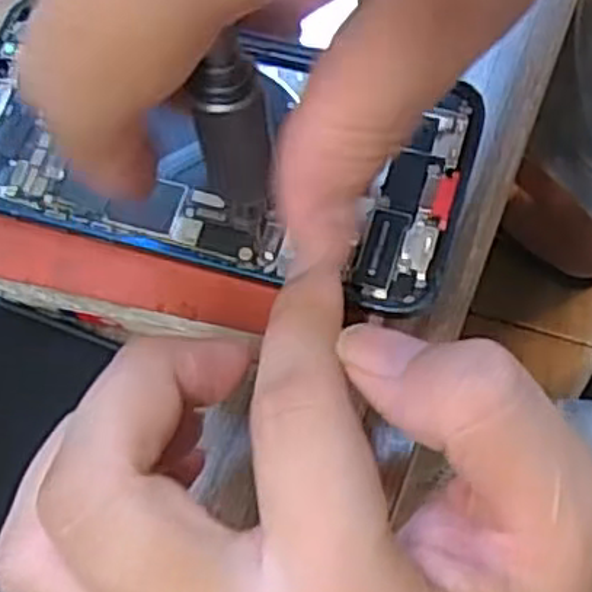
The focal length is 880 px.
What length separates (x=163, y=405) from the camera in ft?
0.59

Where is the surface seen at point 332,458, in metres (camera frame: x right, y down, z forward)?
(0.007, 0.032, 0.171)

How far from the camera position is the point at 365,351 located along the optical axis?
0.18m

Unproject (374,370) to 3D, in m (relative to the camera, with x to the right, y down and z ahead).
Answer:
(0.016, 0.015, 0.180)

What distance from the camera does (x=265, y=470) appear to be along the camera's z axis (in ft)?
0.58

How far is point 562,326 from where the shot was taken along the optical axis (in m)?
1.01

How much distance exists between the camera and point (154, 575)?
0.528 feet

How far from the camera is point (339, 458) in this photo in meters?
0.17

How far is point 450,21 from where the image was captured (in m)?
0.14

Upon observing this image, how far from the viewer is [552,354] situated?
1.01 metres

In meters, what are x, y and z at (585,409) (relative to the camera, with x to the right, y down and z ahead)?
(0.150, 0.059, 0.446)

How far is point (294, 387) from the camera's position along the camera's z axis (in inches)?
7.03

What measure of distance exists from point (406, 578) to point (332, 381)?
0.04m
